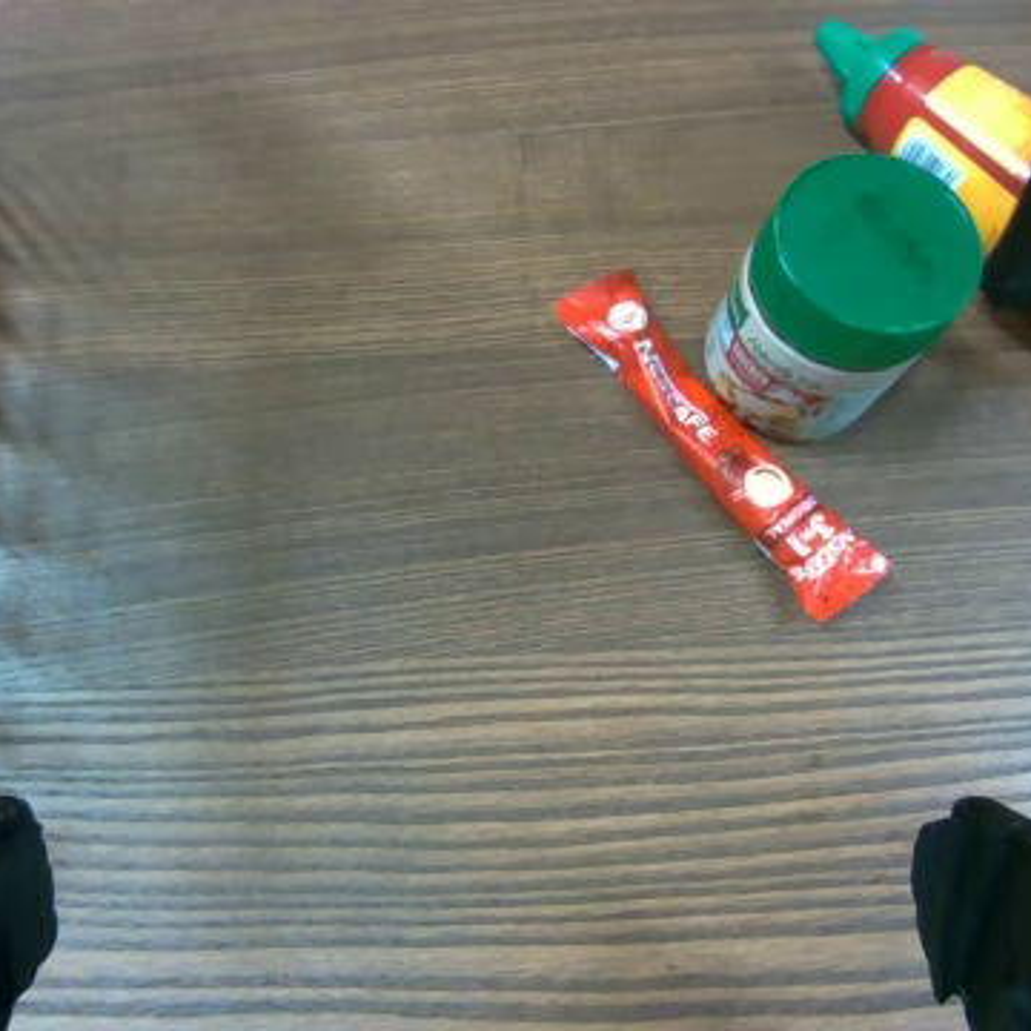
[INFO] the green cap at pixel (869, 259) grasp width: 7 centimetres.
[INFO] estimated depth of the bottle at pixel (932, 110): 36 centimetres.
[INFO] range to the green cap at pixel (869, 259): 28 centimetres.
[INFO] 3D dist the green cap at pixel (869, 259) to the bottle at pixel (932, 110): 12 centimetres.
